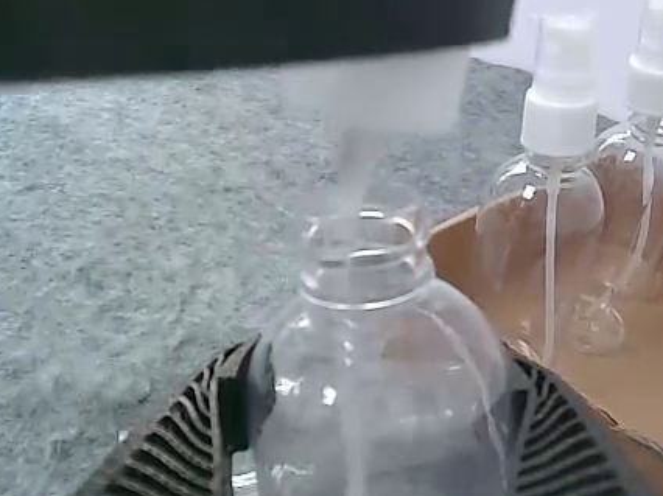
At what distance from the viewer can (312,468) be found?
0.120 m

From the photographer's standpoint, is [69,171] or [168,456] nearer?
[168,456]

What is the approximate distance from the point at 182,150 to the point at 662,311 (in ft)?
0.891

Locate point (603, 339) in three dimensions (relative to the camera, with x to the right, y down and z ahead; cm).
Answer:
(12.1, 4.1, 30.4)

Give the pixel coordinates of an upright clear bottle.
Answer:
(375, 423)

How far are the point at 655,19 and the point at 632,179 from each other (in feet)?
0.208

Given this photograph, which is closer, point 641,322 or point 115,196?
point 641,322

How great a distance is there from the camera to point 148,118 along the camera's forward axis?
17.18 inches

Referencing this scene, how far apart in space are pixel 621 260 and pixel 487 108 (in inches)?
8.55

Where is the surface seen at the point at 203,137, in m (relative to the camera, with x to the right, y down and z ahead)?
(-0.076, -0.066, 0.424)

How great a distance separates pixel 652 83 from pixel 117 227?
24.8 centimetres

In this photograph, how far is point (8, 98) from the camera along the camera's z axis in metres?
0.444

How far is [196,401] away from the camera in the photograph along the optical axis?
0.372ft

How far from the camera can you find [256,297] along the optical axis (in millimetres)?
315

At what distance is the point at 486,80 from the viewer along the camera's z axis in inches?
20.30

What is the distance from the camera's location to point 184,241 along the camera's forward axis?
0.344 m

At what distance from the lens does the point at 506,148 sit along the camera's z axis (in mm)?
440

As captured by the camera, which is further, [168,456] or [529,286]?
[529,286]
